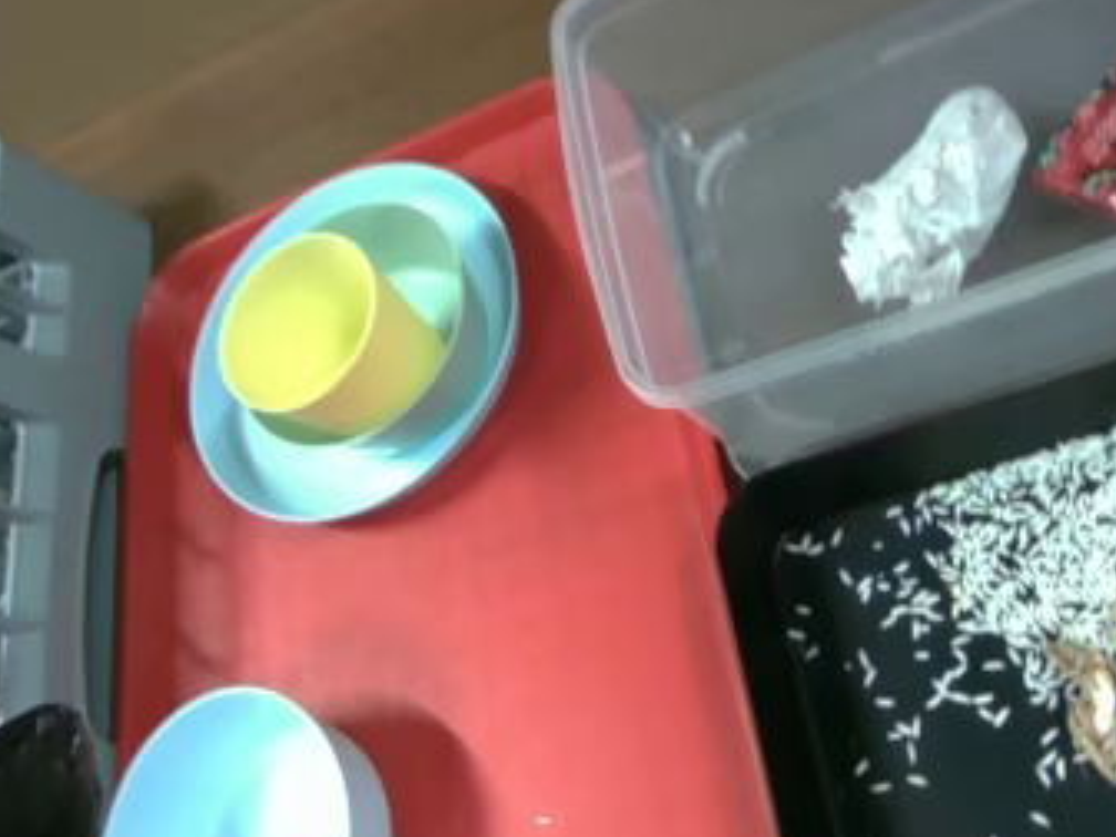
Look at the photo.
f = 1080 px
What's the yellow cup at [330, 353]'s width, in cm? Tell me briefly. The yellow cup at [330, 353] measures 8.5 centimetres across.
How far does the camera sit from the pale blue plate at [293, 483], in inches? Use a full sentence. Measured from the camera, the pale blue plate at [293, 483] is 19.9 inches away.
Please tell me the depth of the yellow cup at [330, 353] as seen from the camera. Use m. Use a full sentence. Seen from the camera, the yellow cup at [330, 353] lies at a depth of 0.414 metres.
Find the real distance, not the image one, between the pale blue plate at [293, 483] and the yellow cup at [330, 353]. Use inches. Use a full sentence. The straight-line distance between the pale blue plate at [293, 483] and the yellow cup at [330, 353] is 4.6 inches.
